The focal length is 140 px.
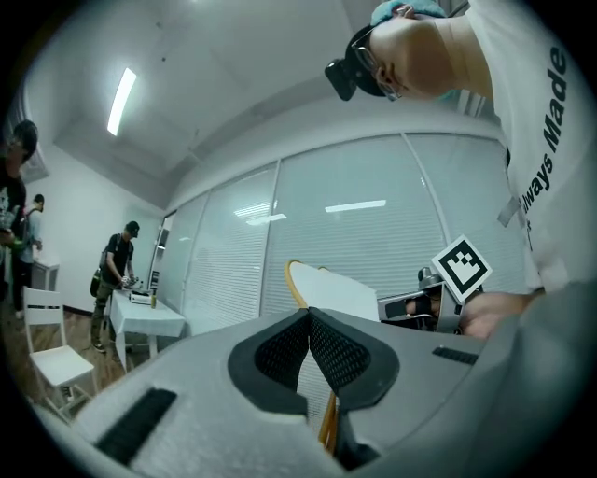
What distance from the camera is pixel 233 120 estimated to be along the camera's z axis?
1.588 metres

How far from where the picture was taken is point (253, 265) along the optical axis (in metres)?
0.919

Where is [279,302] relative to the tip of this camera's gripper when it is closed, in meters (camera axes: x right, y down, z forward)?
(-0.138, 0.306, 0.658)

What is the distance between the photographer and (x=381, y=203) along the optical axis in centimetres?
72.0

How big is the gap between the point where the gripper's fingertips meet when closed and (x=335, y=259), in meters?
0.641

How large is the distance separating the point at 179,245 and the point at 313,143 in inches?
78.04

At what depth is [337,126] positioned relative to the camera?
105.1 cm

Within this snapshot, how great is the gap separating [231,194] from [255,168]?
0.356m

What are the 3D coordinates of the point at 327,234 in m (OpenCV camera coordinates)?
(0.147, -0.029, 0.787)

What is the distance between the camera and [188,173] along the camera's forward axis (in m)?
2.369

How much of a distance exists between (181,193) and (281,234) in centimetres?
259.2

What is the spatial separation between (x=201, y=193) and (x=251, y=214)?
1.216 metres

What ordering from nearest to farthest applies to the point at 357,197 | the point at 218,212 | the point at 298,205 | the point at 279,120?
the point at 357,197
the point at 298,205
the point at 218,212
the point at 279,120

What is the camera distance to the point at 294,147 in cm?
115.7

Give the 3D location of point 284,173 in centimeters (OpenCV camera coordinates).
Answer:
(-14.1, -55.5, 109.6)

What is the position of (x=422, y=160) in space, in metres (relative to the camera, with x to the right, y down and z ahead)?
(0.788, -0.525, 0.680)

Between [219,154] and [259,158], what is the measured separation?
3.917 feet

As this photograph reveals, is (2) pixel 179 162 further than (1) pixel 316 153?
Yes

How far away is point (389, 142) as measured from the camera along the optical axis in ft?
2.668

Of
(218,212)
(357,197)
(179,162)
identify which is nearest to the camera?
(357,197)

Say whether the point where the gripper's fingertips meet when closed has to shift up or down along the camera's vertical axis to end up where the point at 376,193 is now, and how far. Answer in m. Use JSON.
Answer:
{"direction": "up", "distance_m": 0.325}

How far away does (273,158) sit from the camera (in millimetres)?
1210

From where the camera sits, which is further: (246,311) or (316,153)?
(316,153)

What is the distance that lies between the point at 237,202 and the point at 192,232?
77.3 centimetres

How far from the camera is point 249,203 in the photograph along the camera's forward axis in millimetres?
1148

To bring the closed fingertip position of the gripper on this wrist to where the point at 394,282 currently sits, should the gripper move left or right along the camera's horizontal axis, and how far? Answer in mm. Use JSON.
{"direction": "right", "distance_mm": 426}

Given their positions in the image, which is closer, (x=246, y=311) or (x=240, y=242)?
(x=246, y=311)
